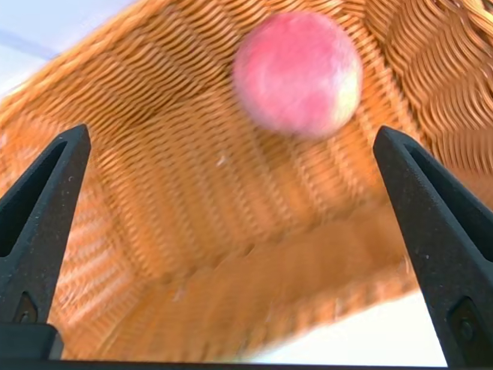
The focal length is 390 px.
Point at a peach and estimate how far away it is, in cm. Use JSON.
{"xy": [298, 72], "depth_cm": 21.0}
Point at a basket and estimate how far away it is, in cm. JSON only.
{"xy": [170, 88], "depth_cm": 28.9}
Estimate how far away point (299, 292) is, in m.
0.204
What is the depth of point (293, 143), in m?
0.274
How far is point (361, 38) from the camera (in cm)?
25.8
